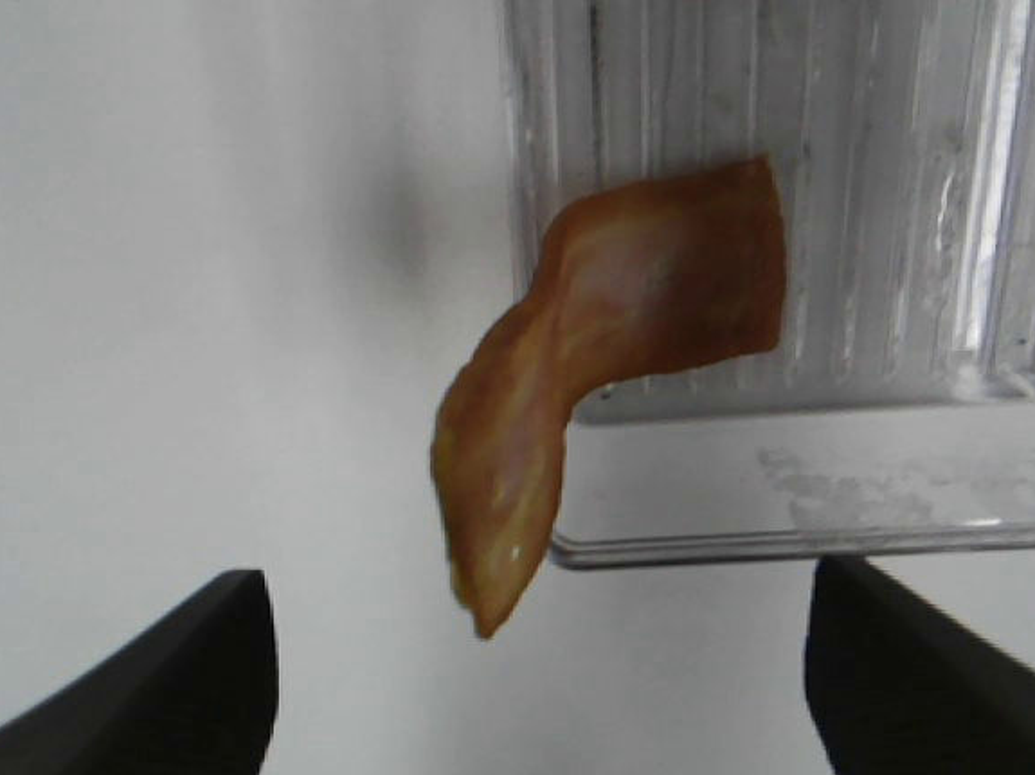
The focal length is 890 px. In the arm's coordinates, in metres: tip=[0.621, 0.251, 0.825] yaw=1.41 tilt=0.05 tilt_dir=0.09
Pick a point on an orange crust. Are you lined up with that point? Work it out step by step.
Orange crust: pixel (659, 277)
Spot straight below the gripper: (531, 545)
Offset right in the picture ≈ 0.030 m
Offset up in the picture ≈ 0.024 m
Picture right, in the arm's axes = (cos(yaw), sin(yaw)) = (cos(1.41), sin(1.41)) = (0.160, 0.987)
Picture up, in the arm's axes = (-sin(yaw), cos(yaw)) = (-0.987, 0.160)
Move = offset right × picture right + offset up × picture up = 0.030 × (0.160, 0.987) + 0.024 × (-0.987, 0.160) = (-0.019, 0.033) m
Goal = tip + move = (0.621, 0.251) + (-0.019, 0.033) = (0.602, 0.284) m
Distance to move = √((-0.019)² + 0.033²) = 0.038 m
Lined up (within 0.02 m)? 0.038 ≥ 0.02, so no
